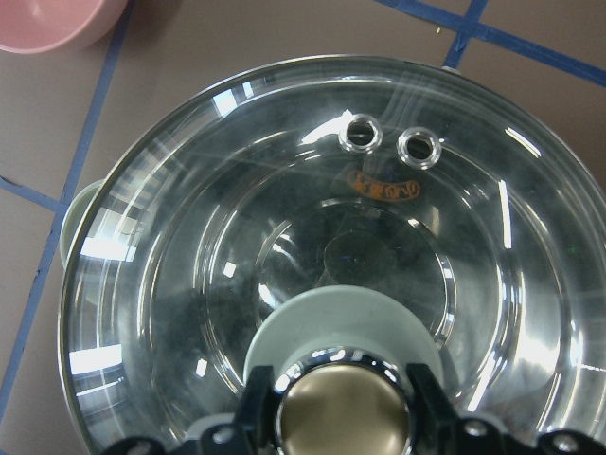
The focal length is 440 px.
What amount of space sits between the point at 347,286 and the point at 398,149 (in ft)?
0.315

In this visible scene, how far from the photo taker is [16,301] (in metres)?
0.374

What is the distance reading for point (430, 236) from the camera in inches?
10.22

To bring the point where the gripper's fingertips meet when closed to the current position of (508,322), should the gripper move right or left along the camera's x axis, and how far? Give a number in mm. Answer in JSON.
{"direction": "right", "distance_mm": 96}

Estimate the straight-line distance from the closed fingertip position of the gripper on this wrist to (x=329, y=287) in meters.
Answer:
0.037

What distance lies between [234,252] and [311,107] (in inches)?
4.17

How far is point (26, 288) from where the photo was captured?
37.1cm

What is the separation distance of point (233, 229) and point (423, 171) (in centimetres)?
11.4

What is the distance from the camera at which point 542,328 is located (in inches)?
8.31

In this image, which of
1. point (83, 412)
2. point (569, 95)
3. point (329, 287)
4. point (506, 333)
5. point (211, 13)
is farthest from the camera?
point (211, 13)

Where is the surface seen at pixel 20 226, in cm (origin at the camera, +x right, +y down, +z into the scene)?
(-24.2, 0.1, 36.6)

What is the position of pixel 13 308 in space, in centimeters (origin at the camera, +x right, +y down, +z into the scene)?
(-25.4, 7.2, 37.5)

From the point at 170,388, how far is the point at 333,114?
16.4cm

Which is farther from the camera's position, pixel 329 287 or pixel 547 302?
pixel 547 302

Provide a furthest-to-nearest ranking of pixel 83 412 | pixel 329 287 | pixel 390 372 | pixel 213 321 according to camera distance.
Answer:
pixel 213 321 > pixel 83 412 > pixel 329 287 > pixel 390 372

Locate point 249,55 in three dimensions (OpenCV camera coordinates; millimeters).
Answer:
(-44, -126, 325)

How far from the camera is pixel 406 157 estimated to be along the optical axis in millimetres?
229

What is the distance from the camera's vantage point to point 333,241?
27.5 centimetres

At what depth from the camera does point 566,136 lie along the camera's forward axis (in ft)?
0.987

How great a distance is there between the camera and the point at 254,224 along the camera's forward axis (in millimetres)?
267

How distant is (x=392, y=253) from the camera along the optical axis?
0.271 meters

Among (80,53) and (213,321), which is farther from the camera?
(80,53)

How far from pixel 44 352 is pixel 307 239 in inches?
10.48

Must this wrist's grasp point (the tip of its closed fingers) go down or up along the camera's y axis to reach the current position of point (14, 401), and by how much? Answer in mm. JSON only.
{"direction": "down", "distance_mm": 96}

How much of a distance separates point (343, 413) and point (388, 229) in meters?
0.150

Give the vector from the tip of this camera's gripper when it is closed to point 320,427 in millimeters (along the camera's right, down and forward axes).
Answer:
(-7, 2, -27)
